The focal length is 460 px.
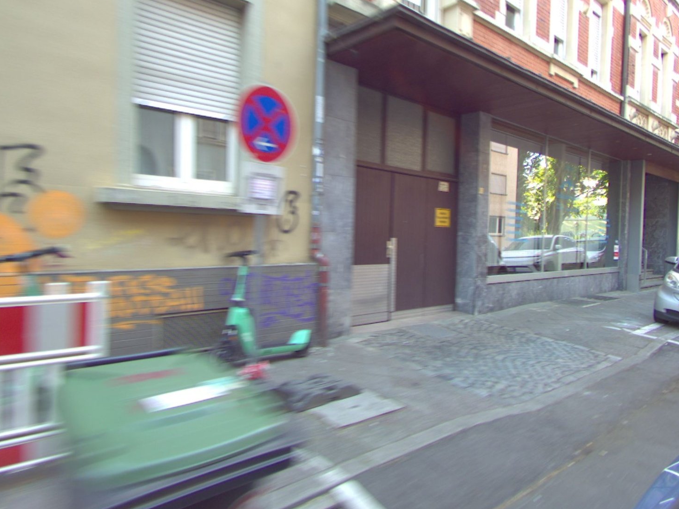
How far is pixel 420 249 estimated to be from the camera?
7.61 meters

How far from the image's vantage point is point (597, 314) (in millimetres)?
8475

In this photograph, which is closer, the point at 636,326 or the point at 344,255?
the point at 344,255

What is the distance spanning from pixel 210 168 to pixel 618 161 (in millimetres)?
11931

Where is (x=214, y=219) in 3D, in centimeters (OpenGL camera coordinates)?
(-131, 35, -473)

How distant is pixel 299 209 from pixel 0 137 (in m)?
3.03

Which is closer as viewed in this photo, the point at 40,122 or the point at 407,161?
the point at 40,122

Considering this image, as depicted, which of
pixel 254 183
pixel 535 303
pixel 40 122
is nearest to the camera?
pixel 40 122

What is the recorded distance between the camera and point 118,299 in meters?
3.98

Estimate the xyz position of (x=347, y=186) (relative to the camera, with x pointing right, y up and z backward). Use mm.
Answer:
(98, 845, -5944)

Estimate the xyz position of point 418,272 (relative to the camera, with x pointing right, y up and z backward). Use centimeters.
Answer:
(126, -28, -758)

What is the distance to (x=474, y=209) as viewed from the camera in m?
8.09

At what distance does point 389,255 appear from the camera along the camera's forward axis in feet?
23.2

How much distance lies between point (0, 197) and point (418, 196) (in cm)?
567

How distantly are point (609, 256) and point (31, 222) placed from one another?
1372cm

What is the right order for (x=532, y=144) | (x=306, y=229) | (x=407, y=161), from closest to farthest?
1. (x=306, y=229)
2. (x=407, y=161)
3. (x=532, y=144)

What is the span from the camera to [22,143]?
3539 millimetres

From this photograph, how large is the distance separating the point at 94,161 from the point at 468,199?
6.10 m

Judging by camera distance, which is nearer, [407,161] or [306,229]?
[306,229]

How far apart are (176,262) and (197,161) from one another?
130 cm

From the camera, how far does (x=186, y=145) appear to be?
15.6 ft

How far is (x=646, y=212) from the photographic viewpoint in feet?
51.1

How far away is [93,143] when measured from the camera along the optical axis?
392cm
